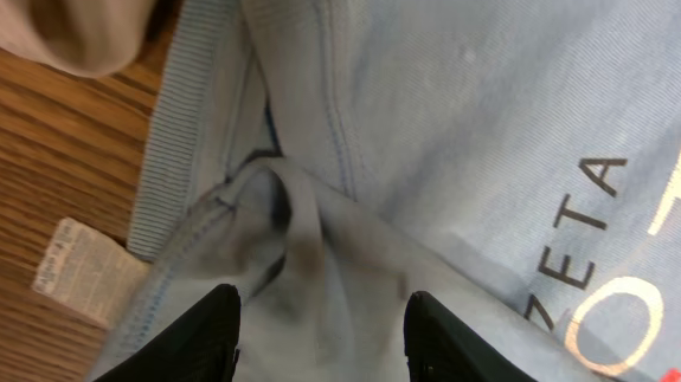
For the TCP to aim directly at the beige cloth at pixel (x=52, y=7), the required in-plane correction is 5.9 cm to the left and 6.7 cm up.
In the gripper's forward direction, the gap from the tips to the beige cloth measures 2.0 cm.
